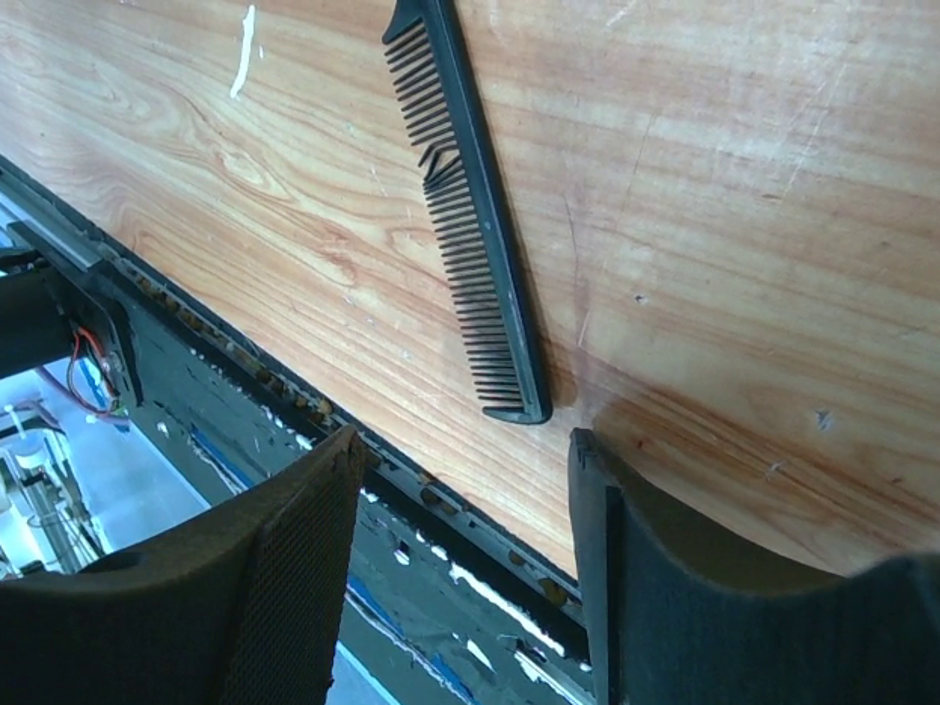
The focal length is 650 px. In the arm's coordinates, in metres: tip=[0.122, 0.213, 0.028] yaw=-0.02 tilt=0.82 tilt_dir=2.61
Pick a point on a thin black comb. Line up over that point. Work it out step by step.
Thin black comb: at (426, 53)
Where the gripper would land: (517, 414)
Offset right in the image ≈ -0.029 m
Offset up in the image ≈ 0.079 m
Image right, in the arm's axes = (cos(yaw), sin(yaw)) = (cos(-0.02), sin(-0.02)) = (1.000, -0.020)
Image up, in the arm's axes = (-sin(yaw), cos(yaw)) = (0.020, 1.000)
Move = offset right × image right + offset up × image up = -0.029 × (1.000, -0.020) + 0.079 × (0.020, 1.000) = (-0.027, 0.080) m
New position = tip + move = (0.122, 0.213) + (-0.027, 0.080) = (0.095, 0.293) m
Distance to move = √((-0.027)² + 0.080²) = 0.084 m
Lined up to begin with (within 0.02 m)? 0.084 ≥ 0.02, so no
